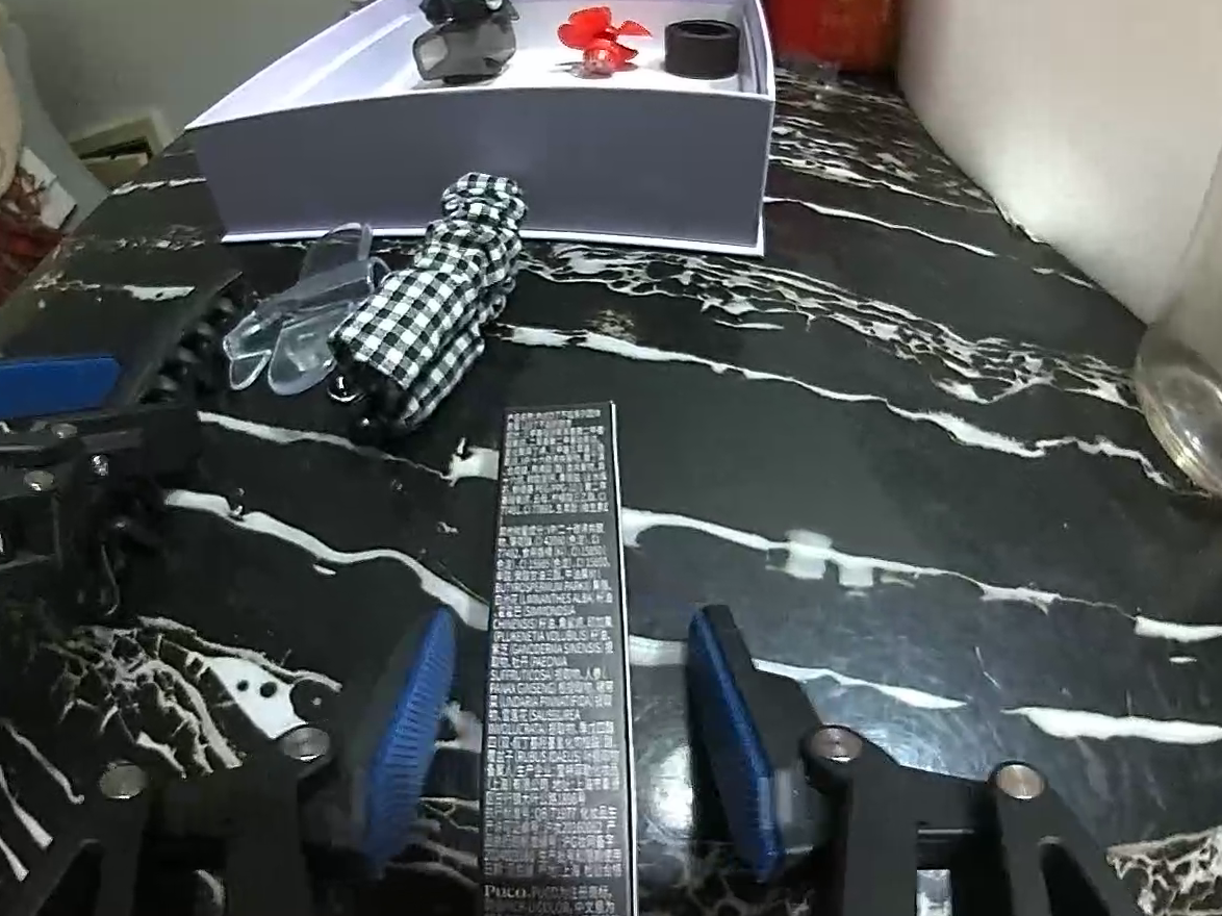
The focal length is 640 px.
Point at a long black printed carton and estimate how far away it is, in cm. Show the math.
Location: (559, 677)
Edge pixels: (486, 690), (629, 690)
Size in pixels = 629 - 486 = 143 px
Real size ≈ 2.5 cm
Depth = focal length · real size / size in pixels = 640 · 2.5 / 143 = 11.2 cm
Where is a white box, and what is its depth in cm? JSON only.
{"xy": [502, 156], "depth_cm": 19.5}
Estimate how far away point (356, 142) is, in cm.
19.8
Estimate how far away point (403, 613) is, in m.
0.14
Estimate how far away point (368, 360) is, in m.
0.14
